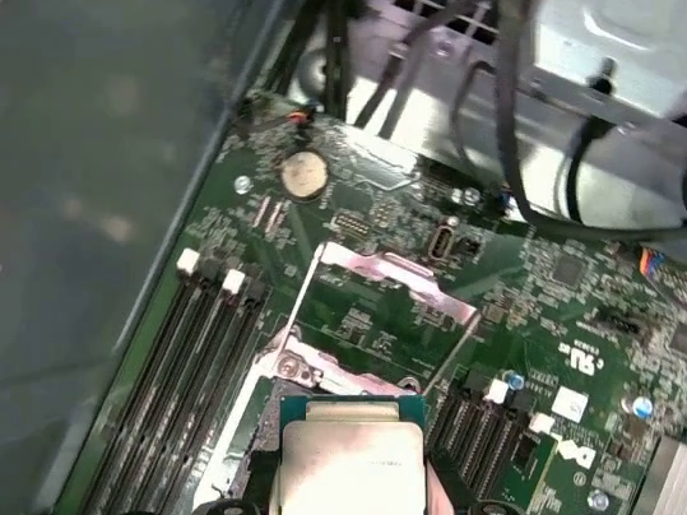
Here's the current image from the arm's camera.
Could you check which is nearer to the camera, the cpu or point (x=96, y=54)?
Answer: The nearer one is point (x=96, y=54).
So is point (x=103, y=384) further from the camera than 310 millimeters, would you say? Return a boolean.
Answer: False
